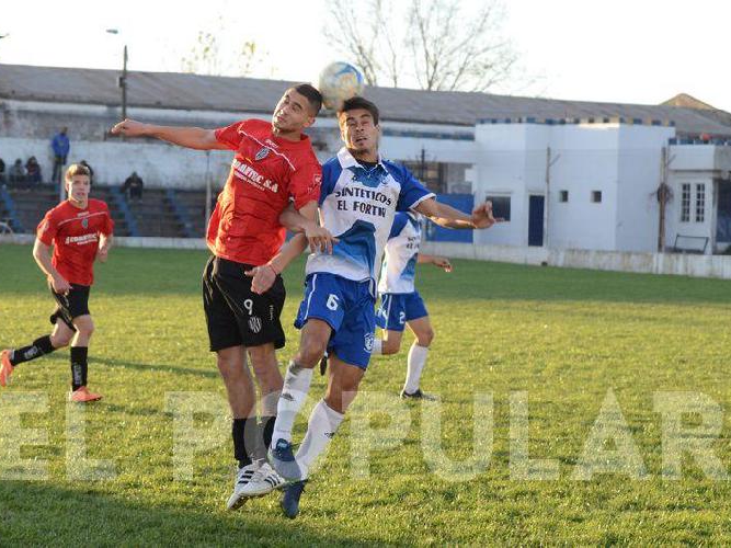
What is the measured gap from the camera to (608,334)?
54.4ft

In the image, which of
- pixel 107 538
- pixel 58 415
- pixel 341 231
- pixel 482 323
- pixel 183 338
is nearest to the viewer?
pixel 107 538

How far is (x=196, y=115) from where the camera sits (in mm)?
54397

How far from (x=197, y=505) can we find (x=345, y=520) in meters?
0.79

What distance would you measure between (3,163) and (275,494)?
40151 mm

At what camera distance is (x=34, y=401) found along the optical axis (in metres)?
9.87

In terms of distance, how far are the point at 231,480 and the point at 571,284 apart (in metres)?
22.0

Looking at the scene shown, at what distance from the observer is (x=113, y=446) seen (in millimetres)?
7959

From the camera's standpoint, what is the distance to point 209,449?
26.2 feet

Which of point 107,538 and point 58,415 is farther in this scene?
point 58,415

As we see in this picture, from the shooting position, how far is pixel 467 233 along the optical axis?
4929 cm

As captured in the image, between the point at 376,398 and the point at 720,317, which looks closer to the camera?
the point at 376,398

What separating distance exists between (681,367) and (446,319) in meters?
5.64

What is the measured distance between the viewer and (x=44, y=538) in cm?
566

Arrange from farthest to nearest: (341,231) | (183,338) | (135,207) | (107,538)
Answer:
(135,207)
(183,338)
(341,231)
(107,538)

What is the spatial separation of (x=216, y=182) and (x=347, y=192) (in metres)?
42.6

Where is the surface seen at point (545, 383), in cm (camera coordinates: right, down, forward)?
(165, 100, 1164)

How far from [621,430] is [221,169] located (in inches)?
1598

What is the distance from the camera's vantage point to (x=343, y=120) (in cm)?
673

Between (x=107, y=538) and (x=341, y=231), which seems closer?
(x=107, y=538)

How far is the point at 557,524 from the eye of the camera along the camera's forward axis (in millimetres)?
6154

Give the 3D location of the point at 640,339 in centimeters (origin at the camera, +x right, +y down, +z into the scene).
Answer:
(351, 83, 1616)

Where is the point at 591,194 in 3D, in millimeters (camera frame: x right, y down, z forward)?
(8449, -2974, 47448)
